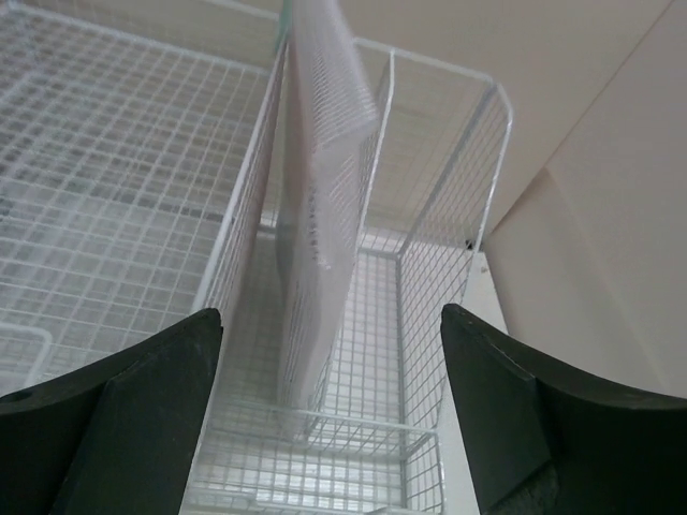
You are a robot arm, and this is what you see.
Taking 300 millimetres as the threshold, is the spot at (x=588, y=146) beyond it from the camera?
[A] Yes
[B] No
[A]
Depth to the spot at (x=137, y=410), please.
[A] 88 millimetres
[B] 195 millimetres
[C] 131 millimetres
[A]
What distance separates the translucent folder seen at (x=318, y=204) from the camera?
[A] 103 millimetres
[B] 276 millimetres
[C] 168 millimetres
[C]
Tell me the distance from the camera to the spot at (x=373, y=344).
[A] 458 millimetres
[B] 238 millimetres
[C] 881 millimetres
[A]
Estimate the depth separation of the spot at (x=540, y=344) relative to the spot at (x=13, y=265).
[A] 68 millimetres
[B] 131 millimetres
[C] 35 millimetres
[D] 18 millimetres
[A]
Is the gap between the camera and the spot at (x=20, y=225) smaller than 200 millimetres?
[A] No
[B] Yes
[A]
